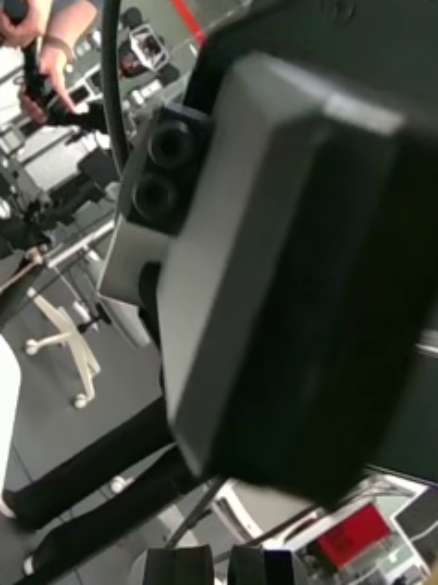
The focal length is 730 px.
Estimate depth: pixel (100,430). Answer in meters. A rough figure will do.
3.62 m.

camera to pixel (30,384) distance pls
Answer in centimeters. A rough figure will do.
319 cm.

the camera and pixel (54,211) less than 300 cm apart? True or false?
True.

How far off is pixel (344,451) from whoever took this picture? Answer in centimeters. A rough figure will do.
6 cm.

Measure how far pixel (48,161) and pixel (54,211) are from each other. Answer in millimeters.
4285 mm.

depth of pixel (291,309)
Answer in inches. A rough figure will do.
2 in.

